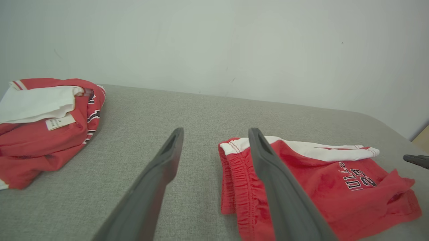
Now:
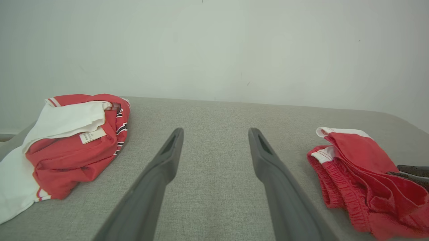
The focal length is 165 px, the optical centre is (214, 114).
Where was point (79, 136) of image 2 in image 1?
[45, 122]
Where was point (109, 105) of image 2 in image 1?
[80, 90]
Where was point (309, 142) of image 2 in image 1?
[289, 137]
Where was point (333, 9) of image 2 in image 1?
[318, 9]
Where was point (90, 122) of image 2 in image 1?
[58, 107]
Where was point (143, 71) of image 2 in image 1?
[124, 59]
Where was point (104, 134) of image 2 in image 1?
[73, 120]
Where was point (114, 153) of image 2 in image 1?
[84, 142]
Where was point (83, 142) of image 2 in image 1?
[49, 128]
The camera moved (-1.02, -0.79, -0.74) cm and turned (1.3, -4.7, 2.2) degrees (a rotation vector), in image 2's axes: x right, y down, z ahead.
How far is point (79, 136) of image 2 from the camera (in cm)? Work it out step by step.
Match in image 1: (45, 122)
Lens distortion: too large to triangulate
Estimated depth: about 23.4 cm
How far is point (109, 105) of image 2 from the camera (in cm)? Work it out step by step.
Match in image 1: (80, 90)
Lens distortion: small
Without the rotation = (80, 90) rotated by (-1.3, 4.7, -2.2) degrees = (101, 100)
Disparity in x = 101 - 109 = -8 px, too small to triangulate
Estimated depth: about 27.0 cm
